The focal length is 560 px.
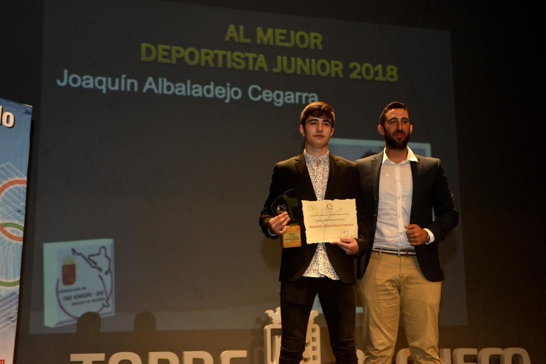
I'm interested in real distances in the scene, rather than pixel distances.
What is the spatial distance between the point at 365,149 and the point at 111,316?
83.8 inches

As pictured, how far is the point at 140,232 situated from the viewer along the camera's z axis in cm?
374

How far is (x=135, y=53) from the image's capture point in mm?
3877

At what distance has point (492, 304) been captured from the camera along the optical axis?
432 cm

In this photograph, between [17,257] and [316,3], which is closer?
[17,257]

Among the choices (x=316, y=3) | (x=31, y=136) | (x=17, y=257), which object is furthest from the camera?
(x=316, y=3)

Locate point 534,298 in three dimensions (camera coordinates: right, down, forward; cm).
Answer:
(206, 92, 443)

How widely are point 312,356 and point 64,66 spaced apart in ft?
8.14

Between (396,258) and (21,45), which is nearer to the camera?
(396,258)

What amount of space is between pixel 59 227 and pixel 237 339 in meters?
1.39

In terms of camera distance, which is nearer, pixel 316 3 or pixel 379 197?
pixel 379 197

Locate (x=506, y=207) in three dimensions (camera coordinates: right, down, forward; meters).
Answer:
(1.86, 0.20, 4.48)

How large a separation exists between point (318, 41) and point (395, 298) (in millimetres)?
2238

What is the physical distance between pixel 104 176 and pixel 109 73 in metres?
0.70

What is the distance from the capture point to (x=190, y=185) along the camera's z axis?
3.86m

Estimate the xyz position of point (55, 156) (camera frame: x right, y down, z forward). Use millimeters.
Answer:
(-1417, -164, 3668)

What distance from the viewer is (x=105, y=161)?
12.3 feet

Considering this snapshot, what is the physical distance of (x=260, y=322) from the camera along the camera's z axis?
12.7 feet

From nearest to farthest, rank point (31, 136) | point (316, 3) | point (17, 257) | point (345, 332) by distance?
point (345, 332) → point (17, 257) → point (31, 136) → point (316, 3)

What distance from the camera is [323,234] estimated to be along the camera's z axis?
97.1 inches

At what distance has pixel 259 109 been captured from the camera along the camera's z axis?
4.07 metres

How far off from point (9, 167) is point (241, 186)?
1.54m

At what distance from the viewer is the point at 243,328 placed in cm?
384
